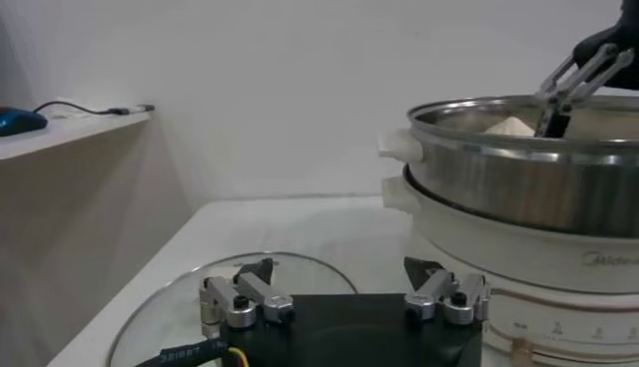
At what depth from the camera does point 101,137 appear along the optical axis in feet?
2.39

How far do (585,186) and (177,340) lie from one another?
1.376 feet

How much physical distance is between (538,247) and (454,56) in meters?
0.46

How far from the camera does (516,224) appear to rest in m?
0.27

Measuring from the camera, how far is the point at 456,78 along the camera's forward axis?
0.63m

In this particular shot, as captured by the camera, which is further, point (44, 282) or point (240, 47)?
point (44, 282)

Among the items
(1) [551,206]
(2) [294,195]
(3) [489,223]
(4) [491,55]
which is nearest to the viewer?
(1) [551,206]

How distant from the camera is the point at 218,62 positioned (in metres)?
0.66

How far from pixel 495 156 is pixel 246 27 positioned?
544 millimetres

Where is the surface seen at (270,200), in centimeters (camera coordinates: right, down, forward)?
(-11.7, 3.2, 73.0)

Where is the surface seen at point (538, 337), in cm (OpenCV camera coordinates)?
(19.3, 13.5, 29.0)

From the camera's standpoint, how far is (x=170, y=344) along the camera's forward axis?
0.36 metres

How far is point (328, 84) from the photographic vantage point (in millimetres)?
652

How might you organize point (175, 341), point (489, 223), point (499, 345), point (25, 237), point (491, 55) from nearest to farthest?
1. point (489, 223)
2. point (499, 345)
3. point (175, 341)
4. point (491, 55)
5. point (25, 237)

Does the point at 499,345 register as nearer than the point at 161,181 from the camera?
Yes

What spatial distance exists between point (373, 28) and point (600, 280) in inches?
20.68

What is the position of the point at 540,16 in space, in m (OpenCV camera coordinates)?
(0.387, -0.302, 0.577)

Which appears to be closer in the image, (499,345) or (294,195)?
(499,345)

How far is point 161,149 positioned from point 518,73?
29.59 inches

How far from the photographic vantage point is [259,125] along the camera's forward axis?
69.4cm

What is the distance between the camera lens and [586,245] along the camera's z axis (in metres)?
0.25

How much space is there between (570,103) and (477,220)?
0.388ft

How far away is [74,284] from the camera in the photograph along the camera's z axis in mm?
889
